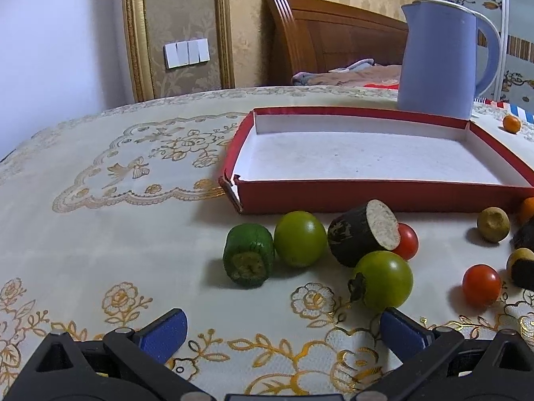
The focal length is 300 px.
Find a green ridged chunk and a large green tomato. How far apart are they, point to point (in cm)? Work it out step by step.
Green ridged chunk: at (248, 253), depth ≈ 16.8 cm
Large green tomato: at (383, 279), depth ≈ 14.8 cm
Offset across the image ≈ 7.3 cm
Depth offset = 16.8 - 14.8 = 2.0 cm
Total distance = √(offset across the image² + depth offset²) = √(7.3² + 2.0²) = 7.6 cm
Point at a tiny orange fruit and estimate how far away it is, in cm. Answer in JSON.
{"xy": [510, 121], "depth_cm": 46.3}
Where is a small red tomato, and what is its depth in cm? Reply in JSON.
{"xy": [481, 283], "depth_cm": 15.1}
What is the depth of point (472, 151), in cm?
34.5
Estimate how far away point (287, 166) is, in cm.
29.9
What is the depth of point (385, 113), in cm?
36.2
